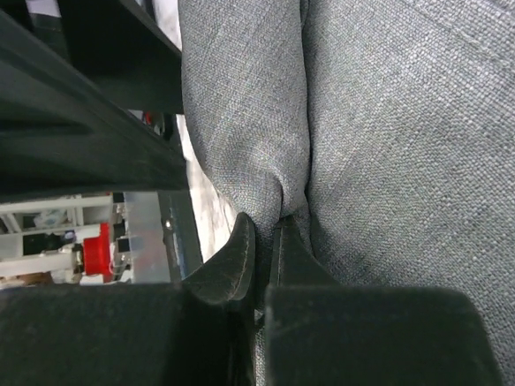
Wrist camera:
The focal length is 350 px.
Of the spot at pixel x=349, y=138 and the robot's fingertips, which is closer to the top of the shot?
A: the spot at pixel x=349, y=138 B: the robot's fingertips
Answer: A
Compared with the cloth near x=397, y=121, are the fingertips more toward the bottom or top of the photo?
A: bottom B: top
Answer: A
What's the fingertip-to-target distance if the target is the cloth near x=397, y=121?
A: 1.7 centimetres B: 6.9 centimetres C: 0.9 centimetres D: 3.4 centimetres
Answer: B
